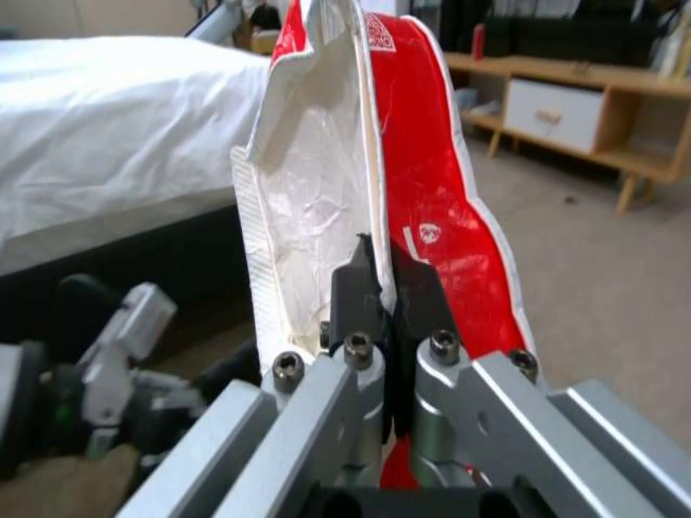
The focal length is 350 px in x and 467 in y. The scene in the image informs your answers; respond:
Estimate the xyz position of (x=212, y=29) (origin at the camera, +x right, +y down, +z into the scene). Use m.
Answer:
(-0.905, -1.121, 2.301)

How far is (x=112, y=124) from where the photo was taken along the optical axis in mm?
609

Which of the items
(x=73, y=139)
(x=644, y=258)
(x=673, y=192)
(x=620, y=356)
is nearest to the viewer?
(x=73, y=139)

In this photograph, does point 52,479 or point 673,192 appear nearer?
point 52,479

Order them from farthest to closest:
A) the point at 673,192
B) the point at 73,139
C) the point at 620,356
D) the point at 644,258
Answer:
the point at 673,192 → the point at 644,258 → the point at 620,356 → the point at 73,139

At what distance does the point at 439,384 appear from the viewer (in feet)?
0.29

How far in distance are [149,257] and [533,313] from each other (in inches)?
39.13

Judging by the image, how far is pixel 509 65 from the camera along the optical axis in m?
1.78

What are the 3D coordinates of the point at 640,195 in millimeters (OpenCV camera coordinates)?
(1286, -200, 1551)

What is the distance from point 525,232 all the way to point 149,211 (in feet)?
4.17

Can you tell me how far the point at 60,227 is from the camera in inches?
23.07

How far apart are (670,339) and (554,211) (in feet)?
2.04

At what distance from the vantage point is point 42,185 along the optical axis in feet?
1.85

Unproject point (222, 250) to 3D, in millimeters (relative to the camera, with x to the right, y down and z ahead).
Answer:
(-285, -10, 785)

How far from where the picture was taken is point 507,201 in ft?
5.08

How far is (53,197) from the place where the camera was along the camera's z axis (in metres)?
0.57

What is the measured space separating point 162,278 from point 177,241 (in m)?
0.07

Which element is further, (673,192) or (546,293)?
(673,192)

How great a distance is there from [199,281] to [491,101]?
1.81 meters

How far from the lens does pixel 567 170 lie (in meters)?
1.79

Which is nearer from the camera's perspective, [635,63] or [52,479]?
[52,479]

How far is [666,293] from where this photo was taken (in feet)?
3.48

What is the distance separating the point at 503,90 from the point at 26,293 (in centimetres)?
206.4
